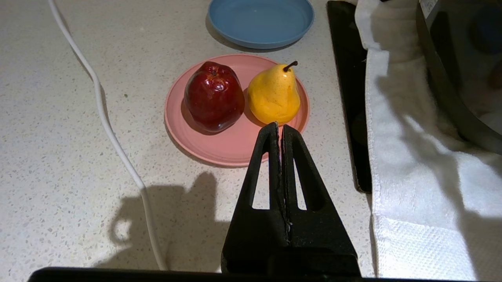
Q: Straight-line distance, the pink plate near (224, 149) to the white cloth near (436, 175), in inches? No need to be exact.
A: Close to 11 inches.
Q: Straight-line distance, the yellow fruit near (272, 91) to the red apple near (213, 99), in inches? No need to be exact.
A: Close to 3 inches.
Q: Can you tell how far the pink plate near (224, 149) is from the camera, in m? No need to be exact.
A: 0.34 meters, roughly.
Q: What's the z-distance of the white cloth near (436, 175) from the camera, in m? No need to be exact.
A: Roughly 0.32 meters from the viewpoint.
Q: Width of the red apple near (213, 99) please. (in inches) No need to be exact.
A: Somewhere near 3 inches.
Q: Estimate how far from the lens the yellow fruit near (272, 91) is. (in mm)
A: Roughly 307 millimeters.
